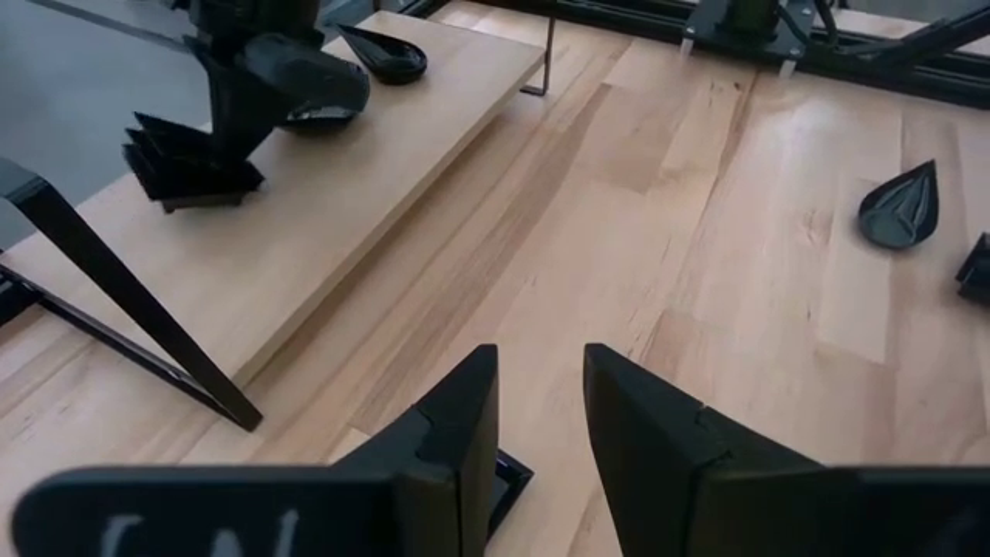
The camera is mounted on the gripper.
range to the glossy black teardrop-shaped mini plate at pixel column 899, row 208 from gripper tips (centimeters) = 40.5
